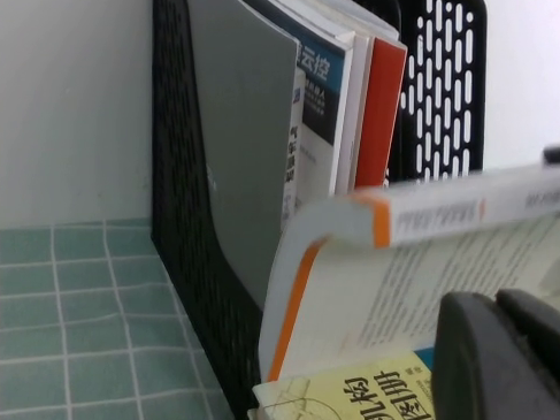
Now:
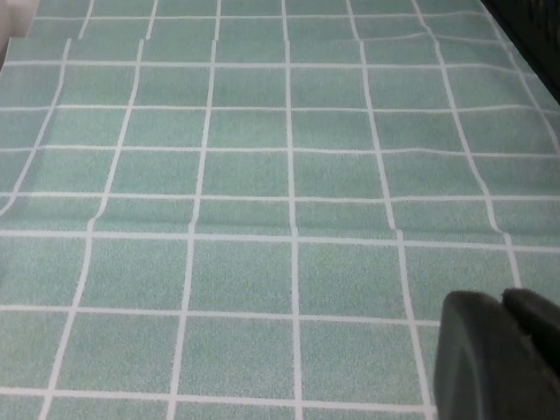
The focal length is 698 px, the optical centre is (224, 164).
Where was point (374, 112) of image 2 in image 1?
[72, 407]
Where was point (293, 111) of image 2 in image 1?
[0, 415]
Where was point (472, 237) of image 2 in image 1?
out of view
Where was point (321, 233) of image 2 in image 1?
out of view
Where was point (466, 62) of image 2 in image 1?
[150, 343]
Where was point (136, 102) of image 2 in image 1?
out of view
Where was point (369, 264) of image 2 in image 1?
out of view
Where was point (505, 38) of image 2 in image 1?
[181, 311]
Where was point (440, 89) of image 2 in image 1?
[128, 375]
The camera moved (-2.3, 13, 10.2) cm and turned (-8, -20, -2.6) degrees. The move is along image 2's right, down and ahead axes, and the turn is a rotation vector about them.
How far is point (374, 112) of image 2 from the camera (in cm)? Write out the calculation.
In image 1: (72, 407)
Lens distortion: small
With the camera's turn undone = (72, 407) rotated by (8, 20, 2.6) degrees = (312, 297)
Disparity in y = 297 - 112 = 185 px
Pixels from centre = 297 - 164 = 133 px
Depth = (focal length * move down - pixels from centre * move ahead) / disparity = (698 * 13 - 133 * 10.2) / 185 = (9074 - 1356.6) / 185 = 7717.4 / 185 = 41.7 cm
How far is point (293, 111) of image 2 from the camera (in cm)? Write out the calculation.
In image 1: (0, 415)
Lens distortion: small
With the camera's turn undone = (0, 415) rotated by (8, 20, 2.6) degrees = (247, 295)
Disparity in y = 295 - 111 = 184 px
Pixels from centre = 295 - 164 = 131 px
Depth = (focal length * move down - pixels from centre * move ahead) / disparity = (698 * 13 - 131 * 10.2) / 184 = (9074 - 1336.2) / 184 = 7737.8 / 184 = 42.1 cm
